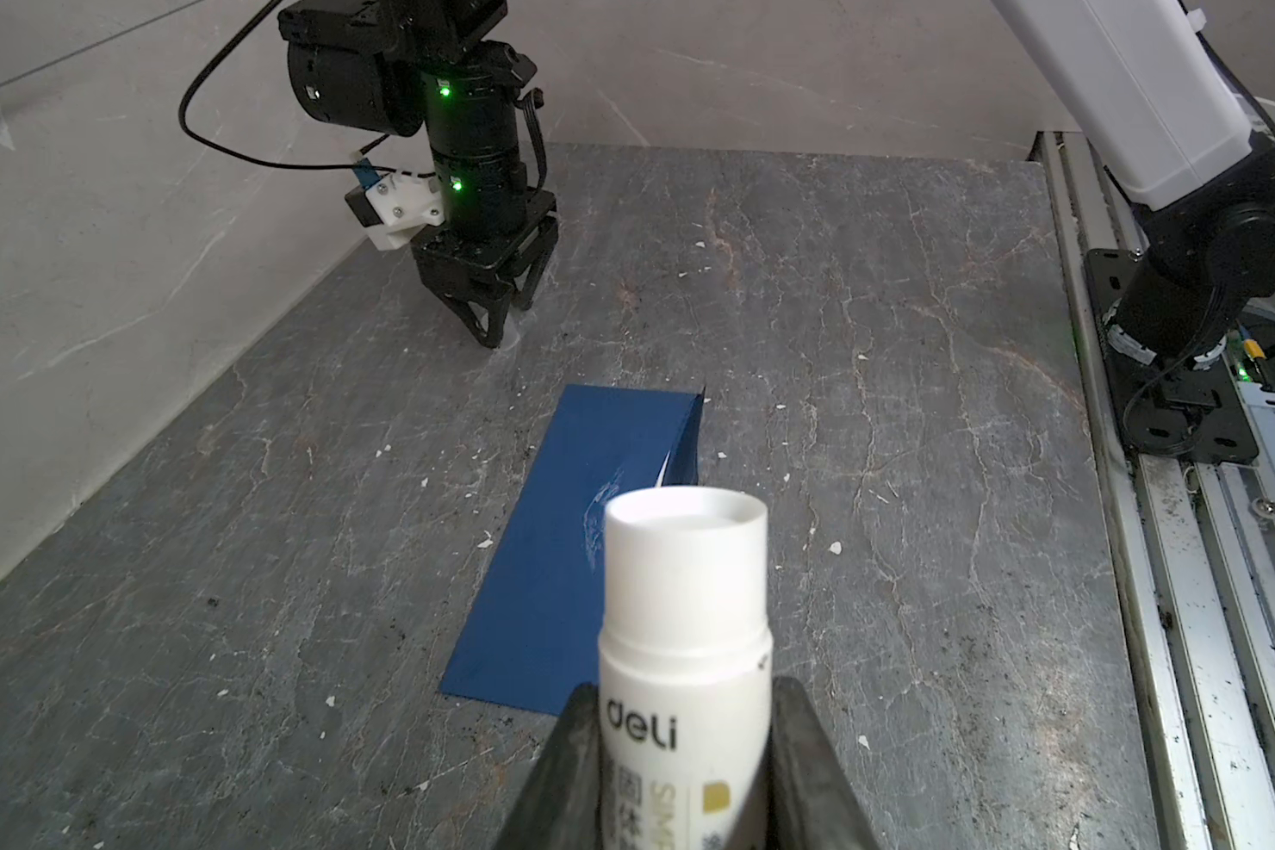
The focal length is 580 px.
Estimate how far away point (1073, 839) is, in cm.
25.2
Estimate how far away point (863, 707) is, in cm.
29.4
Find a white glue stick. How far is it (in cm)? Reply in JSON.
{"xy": [686, 611], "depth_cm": 7.2}
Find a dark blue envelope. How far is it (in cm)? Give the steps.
Pixel: (578, 548)
Opposite edges: (511, 707), (648, 390)
Apparent size = sqrt((648 - 511)^2 + (707 - 390)^2) = 345 px
True size: about 21.9 cm
Distance = focal length * true size / apparent size = 580 * 21.9 / 345 = 36.8 cm
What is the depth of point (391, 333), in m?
0.54
